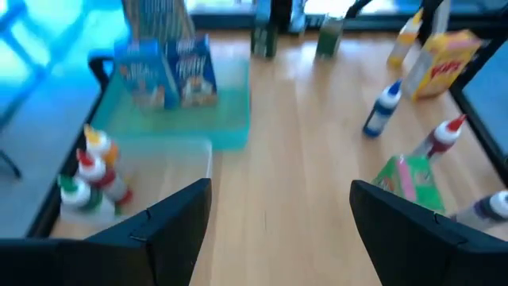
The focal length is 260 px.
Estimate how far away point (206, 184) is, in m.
0.100
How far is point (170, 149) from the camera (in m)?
0.412
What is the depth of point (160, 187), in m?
0.416
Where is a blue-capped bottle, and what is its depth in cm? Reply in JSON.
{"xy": [386, 102], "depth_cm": 40.9}
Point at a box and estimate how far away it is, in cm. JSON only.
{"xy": [448, 50], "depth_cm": 43.9}
